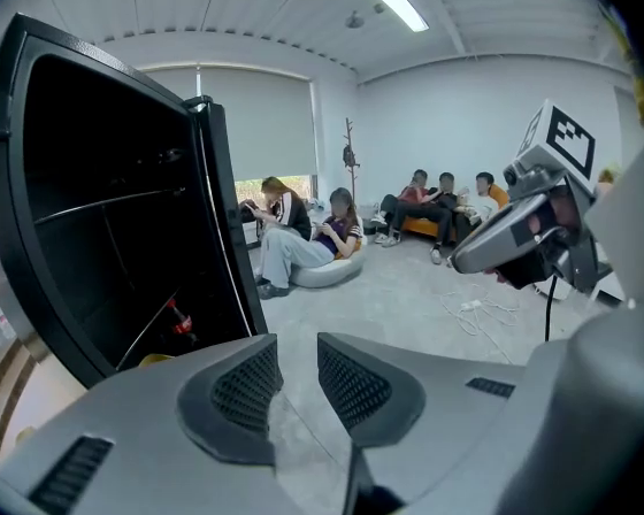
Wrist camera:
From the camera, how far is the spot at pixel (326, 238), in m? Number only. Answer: 1.458
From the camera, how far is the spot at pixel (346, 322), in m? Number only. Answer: 1.077
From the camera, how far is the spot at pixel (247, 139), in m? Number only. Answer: 1.881
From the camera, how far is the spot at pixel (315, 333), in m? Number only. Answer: 0.994
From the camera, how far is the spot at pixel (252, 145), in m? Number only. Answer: 1.947
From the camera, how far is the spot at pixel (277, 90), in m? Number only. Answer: 1.847
